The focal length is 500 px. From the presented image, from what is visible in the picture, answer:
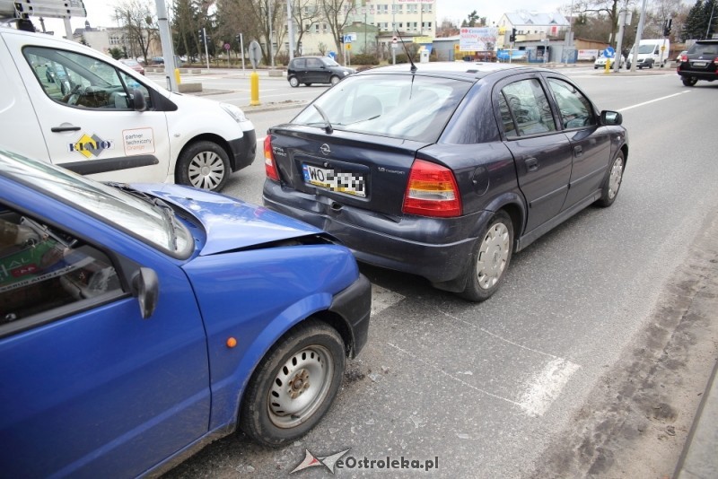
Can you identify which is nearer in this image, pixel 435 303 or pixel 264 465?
pixel 264 465

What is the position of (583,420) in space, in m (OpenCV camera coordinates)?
(1.17, 0.94, 2.60)

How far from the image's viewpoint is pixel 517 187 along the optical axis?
366cm

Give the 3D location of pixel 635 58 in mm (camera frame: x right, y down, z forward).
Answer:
(21183, -13836, 38312)

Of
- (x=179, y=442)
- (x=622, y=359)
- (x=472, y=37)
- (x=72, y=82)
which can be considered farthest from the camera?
(x=472, y=37)

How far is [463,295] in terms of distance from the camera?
3660 millimetres

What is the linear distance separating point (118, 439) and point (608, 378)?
2599 mm

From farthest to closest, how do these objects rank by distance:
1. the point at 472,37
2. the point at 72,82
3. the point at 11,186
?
the point at 472,37
the point at 72,82
the point at 11,186

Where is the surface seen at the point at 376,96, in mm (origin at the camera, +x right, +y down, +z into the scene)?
(136, -1112, 3891)

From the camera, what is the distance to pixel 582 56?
66688mm

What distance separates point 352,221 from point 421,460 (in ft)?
5.32

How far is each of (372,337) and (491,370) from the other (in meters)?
0.78

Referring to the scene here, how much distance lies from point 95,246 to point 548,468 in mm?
2115

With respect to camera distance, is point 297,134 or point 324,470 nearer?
point 324,470

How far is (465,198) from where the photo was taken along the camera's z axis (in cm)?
319

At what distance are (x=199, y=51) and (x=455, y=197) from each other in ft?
260

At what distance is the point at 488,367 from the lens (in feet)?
9.88

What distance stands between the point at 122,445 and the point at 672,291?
4110 millimetres

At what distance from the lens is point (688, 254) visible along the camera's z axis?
4797 mm

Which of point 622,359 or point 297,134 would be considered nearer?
point 622,359

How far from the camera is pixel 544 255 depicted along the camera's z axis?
467 centimetres

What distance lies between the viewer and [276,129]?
393 cm

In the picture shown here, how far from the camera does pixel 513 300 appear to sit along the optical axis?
12.6 feet
